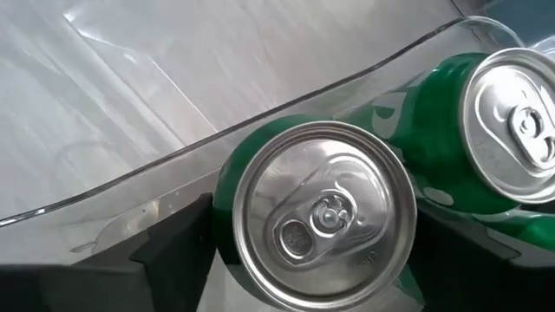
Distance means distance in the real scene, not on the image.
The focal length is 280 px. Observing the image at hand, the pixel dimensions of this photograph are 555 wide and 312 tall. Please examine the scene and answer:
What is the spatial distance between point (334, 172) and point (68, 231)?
0.609 feet

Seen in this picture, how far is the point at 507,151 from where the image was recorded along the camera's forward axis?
0.10 m

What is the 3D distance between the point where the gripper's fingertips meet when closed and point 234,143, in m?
0.11

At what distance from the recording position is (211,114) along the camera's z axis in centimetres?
20.3

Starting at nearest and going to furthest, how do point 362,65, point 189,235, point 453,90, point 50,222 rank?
point 189,235, point 453,90, point 50,222, point 362,65

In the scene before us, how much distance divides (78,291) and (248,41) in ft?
0.66

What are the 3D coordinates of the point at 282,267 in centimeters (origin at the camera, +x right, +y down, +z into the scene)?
(0.0, 3.2, 8.2)

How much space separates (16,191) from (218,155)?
12.6 centimetres

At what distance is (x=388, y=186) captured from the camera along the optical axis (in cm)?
8.7

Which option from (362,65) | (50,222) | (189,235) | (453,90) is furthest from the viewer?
(362,65)

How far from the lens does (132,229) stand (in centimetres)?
18.8

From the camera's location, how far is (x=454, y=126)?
0.330 ft

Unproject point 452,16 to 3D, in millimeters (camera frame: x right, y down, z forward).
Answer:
(152, -127, 250)

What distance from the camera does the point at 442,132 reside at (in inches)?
4.12

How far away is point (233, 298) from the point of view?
0.644ft

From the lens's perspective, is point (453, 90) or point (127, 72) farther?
point (127, 72)

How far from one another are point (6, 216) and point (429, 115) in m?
0.24

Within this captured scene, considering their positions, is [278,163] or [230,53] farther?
[230,53]

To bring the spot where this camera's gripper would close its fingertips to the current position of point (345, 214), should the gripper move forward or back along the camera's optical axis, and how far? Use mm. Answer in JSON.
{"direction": "back", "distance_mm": 25}

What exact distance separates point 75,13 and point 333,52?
7.31 inches

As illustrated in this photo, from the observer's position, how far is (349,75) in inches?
8.96

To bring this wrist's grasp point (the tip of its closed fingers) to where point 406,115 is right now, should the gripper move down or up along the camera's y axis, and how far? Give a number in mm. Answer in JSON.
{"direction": "up", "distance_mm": 37}

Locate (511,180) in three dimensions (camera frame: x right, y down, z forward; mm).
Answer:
(80, 8, 98)

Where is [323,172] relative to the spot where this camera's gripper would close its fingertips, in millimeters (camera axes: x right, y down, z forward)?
(1, -14, -24)

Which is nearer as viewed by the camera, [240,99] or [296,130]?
[296,130]

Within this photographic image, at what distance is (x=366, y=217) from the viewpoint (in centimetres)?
8.5

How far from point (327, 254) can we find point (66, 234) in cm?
18.2
